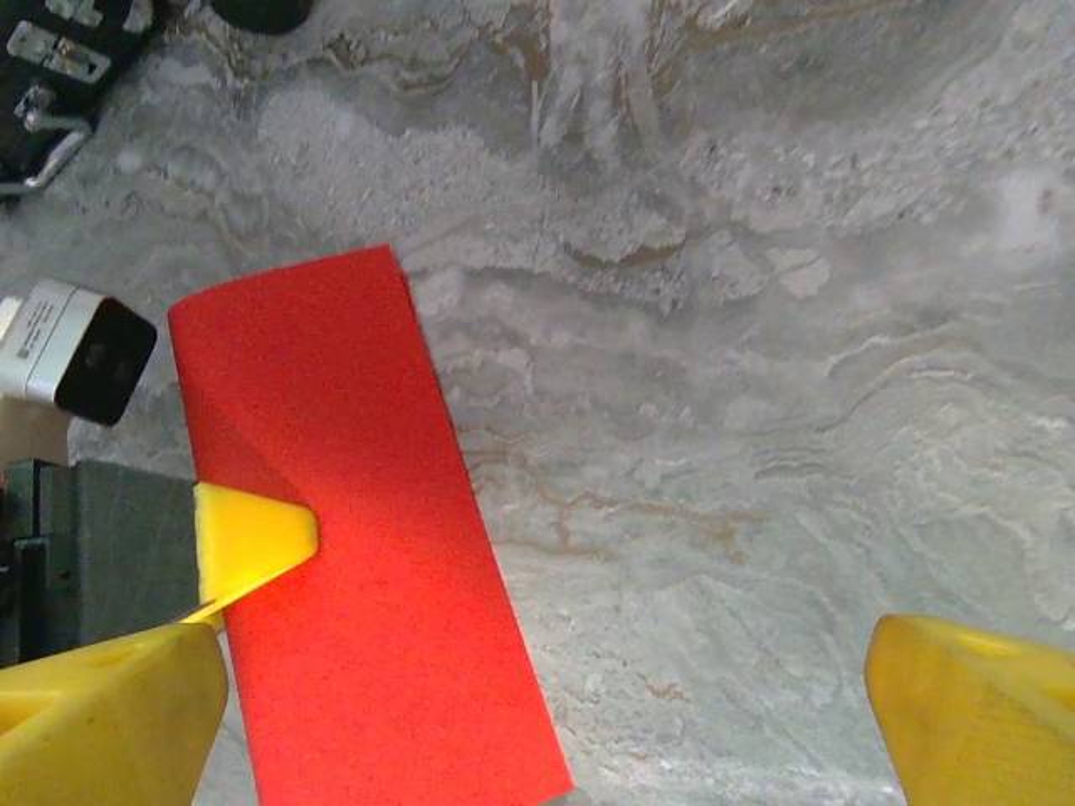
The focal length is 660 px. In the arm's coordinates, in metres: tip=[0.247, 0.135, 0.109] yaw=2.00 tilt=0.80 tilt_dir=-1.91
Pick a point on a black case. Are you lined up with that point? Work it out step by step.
Black case: pixel (64, 51)
Where the gripper would land if lowered straight down: (764, 561)
Offset right in the image ≈ -0.341 m
Offset up in the image ≈ 0.248 m
Image right, in the arm's axes = (cos(yaw), sin(yaw)) = (cos(2.00), sin(2.00)) = (-0.416, 0.909)
Image up, in the arm's axes = (-sin(yaw), cos(yaw)) = (-0.909, -0.416)
Move = offset right × image right + offset up × image up = -0.341 × (-0.416, 0.909) + 0.248 × (-0.909, -0.416) = (-0.084, -0.413) m
New position = tip + move = (0.247, 0.135) + (-0.084, -0.413) = (0.163, -0.278) m
Length of the move = √((-0.084)² + (-0.413)²) = 0.421 m
Lined up (within 0.02 m)? 0.421 ≥ 0.02, so no
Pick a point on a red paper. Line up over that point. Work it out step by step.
Red paper: pixel (387, 679)
Where the gripper would land if lowered straight down: (764, 561)
Offset right in the image ≈ -0.110 m
Offset up in the image ≈ -0.041 m
Image right, in the arm's axes = (cos(yaw), sin(yaw)) = (cos(2.00), sin(2.00)) = (-0.416, 0.909)
Image up, in the arm's axes = (-sin(yaw), cos(yaw)) = (-0.909, -0.416)
Move = offset right × image right + offset up × image up = -0.110 × (-0.416, 0.909) + (-0.041) × (-0.909, -0.416) = (0.083, -0.083) m
New position = tip + move = (0.247, 0.135) + (0.083, -0.083) = (0.330, 0.052) m
Length of the move = √(0.083² + (-0.083)²) = 0.117 m
Lined up before moving (within 0.02 m)? 0.117 ≥ 0.02, so no
